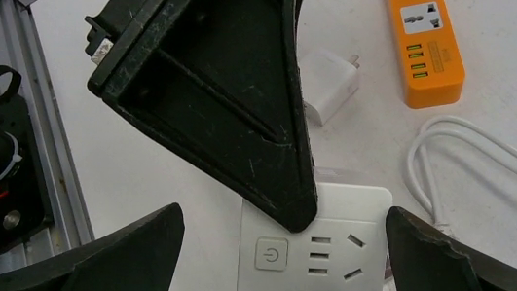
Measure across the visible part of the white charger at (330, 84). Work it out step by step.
Actual size ≈ 5.9 cm
Endpoints: (327, 51), (333, 113)
Size in the image = √((333 - 327)² + (113 - 51)²) = 62 px
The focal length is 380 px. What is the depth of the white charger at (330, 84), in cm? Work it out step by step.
Depth = focal length × actual size / size in the image = 380 × 5.9 / 62 = 36.2 cm
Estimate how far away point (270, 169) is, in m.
0.14
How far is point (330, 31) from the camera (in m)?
0.41
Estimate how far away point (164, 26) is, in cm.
11.1
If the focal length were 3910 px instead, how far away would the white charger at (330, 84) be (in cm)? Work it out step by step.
Depth = focal length × actual size / size in the image = 3910 × 5.9 / 62 = 372.1 cm
